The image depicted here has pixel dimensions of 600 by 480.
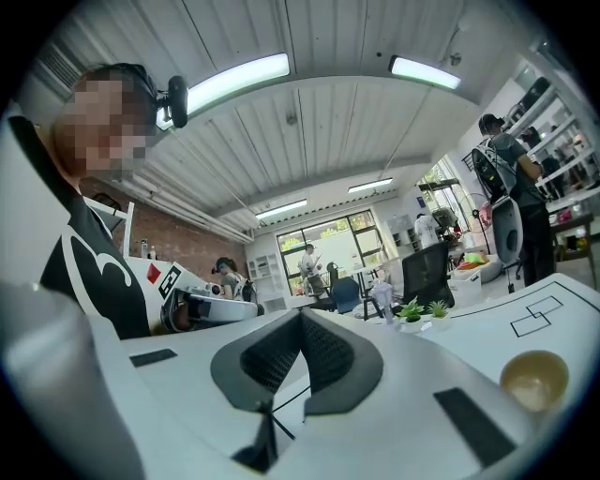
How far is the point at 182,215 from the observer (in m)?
2.032

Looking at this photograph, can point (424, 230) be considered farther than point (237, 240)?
No

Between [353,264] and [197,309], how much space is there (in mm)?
4328

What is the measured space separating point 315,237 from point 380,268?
2035 mm

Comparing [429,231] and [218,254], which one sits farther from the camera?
[218,254]

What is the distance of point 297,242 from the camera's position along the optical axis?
4.317 metres

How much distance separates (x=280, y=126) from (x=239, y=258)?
3.644m

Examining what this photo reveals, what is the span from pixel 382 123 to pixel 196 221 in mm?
3782

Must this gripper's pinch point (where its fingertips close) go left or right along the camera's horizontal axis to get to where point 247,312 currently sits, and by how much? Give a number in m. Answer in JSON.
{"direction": "left", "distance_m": 0.053}

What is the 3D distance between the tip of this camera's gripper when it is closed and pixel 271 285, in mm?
4251

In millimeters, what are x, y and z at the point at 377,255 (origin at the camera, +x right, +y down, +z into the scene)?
(2412, 468, 4129)

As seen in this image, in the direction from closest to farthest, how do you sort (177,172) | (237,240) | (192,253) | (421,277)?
(421,277) → (177,172) → (192,253) → (237,240)

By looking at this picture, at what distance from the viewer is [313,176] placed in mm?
2802

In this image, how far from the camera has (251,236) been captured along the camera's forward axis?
436.4 centimetres

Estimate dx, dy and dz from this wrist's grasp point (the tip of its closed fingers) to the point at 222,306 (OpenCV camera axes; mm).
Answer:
(-84, 24, 39)

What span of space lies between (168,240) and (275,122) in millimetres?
2366

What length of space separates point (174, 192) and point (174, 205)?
0.431 m

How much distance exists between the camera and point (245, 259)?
4.472m

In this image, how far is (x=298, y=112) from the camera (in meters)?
1.408

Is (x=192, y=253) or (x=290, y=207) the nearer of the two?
(x=192, y=253)

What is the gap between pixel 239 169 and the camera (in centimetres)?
207.4

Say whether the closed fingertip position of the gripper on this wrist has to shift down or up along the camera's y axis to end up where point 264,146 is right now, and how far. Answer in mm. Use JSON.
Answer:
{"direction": "up", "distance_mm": 1417}

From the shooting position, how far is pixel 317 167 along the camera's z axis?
8.391ft

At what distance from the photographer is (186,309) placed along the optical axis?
0.477ft

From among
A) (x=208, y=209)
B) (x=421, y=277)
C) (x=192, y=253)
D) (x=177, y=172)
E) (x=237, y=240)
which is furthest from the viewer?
(x=237, y=240)

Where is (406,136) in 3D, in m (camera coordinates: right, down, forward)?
(2.054, -2.024, 2.000)

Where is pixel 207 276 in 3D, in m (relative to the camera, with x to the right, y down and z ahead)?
(-1.882, 0.721, 2.539)
